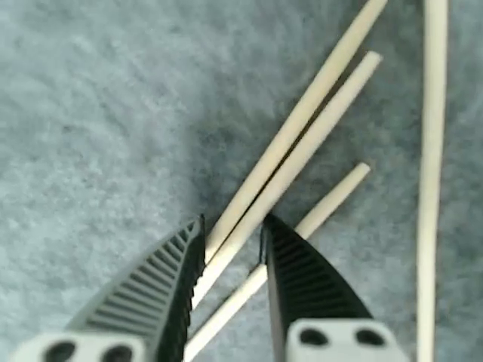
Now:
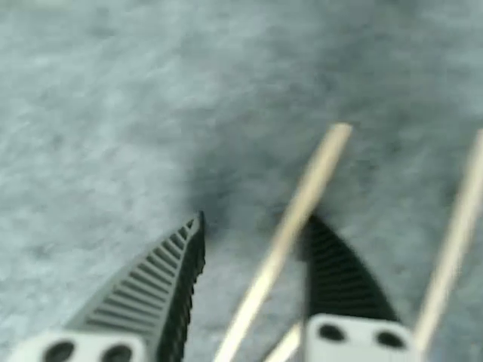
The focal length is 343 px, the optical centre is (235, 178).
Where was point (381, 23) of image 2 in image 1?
out of view
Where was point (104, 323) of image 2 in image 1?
on the gripper
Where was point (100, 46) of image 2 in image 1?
out of view
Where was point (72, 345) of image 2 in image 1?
on the gripper
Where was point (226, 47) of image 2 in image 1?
out of view
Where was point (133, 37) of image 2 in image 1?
out of view
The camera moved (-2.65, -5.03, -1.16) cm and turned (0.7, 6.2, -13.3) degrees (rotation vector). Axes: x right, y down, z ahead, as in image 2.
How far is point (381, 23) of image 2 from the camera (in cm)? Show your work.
Match in image 1: out of view, so can't triangulate
Depth ~ 11.9 cm
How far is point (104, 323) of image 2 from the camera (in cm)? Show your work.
Match in image 1: it moves with the camera, so can't triangulate
Depth ~ 8.1 cm
